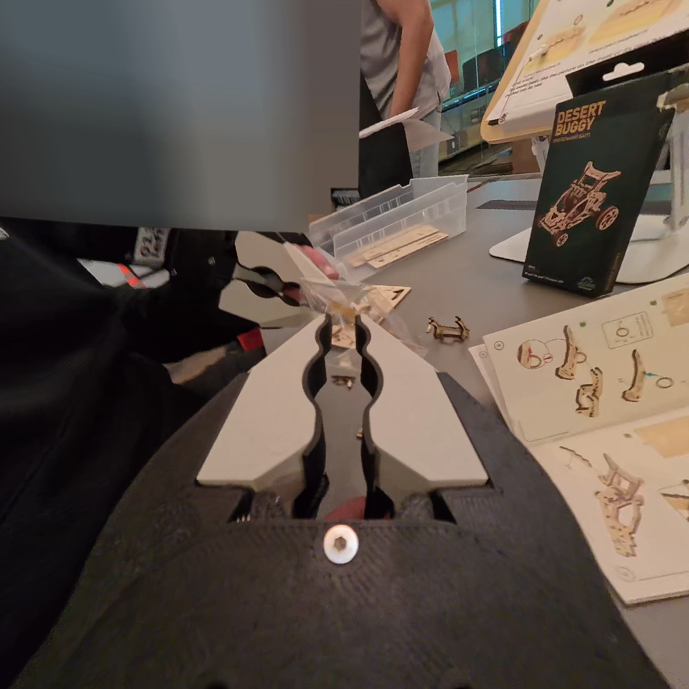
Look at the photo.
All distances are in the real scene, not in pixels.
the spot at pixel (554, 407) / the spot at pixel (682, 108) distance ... 28 cm
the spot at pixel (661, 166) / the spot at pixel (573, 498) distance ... 108 cm
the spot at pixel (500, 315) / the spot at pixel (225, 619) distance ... 37 cm
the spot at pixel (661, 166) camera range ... 77 cm
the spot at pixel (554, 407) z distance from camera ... 20 cm
